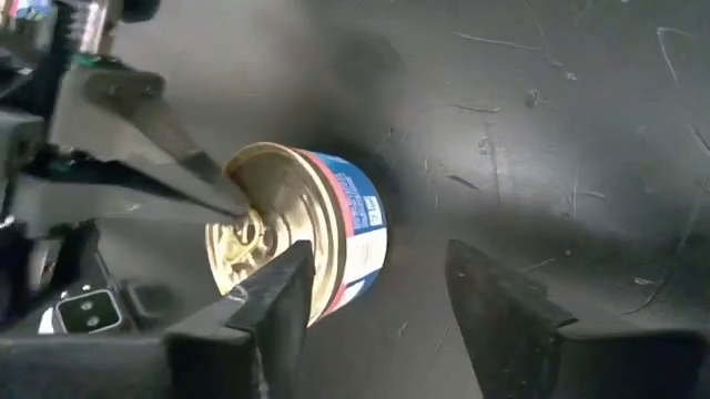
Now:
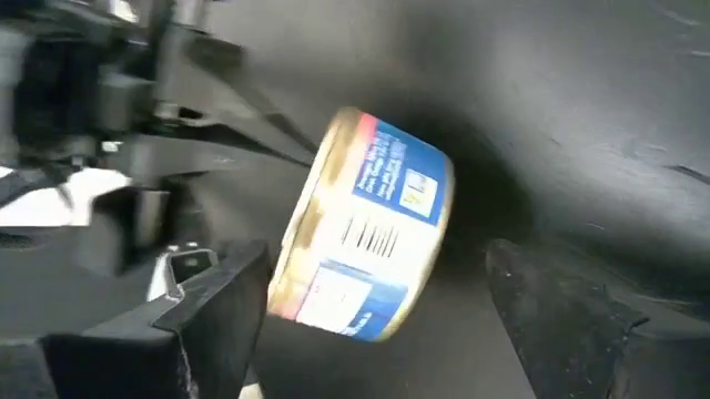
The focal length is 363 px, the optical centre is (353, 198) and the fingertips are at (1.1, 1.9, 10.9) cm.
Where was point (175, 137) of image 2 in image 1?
[75, 181]
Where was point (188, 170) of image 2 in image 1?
[86, 217]
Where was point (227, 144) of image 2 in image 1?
[139, 190]
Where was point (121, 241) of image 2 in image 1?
[9, 293]
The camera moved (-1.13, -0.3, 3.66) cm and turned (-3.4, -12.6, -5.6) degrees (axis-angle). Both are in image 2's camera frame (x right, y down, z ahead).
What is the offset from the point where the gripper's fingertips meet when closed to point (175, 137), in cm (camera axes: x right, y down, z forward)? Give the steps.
Match in image 1: (75, 181)
Lens distortion: small, but the shift is too small to rely on once the turn is undone
Estimated depth ~ 16.4 cm
Right of the camera = (x - centre x) * depth / focal length = (175 - 353) * 16.4 / 363 = -8.0 cm
Down from the camera = (y - centre y) * depth / focal length = (137 - 198) * 16.4 / 363 = -2.8 cm
From the fingertips = (right, down, depth) - fingertips = (-8.0, -2.8, 16.4) - (1.1, 1.9, 10.9) = (-9.1, -4.7, 5.5) cm
Is that point where the fingertips would close? no
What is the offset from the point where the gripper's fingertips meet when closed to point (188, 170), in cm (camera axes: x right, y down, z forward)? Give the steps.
Match in image 1: (86, 217)
Lens distortion: small, but the shift is too small to rely on once the turn is undone
Estimated depth ~ 17.1 cm
Right of the camera ~ -7.9 cm
Down from the camera ~ -1.4 cm
From the fingertips = (right, down, depth) - fingertips = (-7.9, -1.4, 17.1) - (1.1, 1.9, 10.9) = (-9.0, -3.3, 6.2) cm
Is that point where the fingertips would close? no
